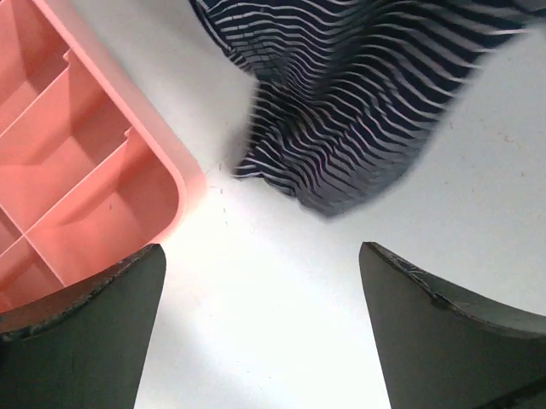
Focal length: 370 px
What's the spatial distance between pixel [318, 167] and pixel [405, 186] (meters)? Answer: 0.068 m.
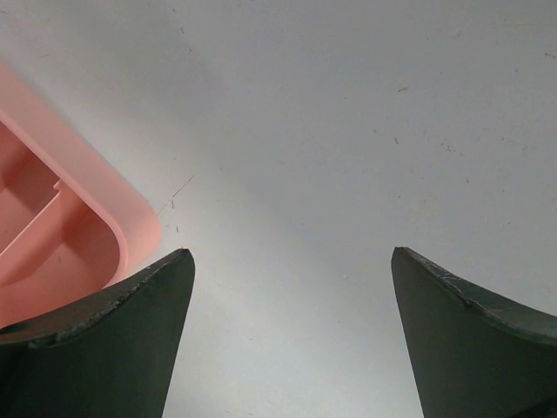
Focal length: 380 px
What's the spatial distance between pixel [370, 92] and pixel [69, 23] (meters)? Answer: 0.231 m.
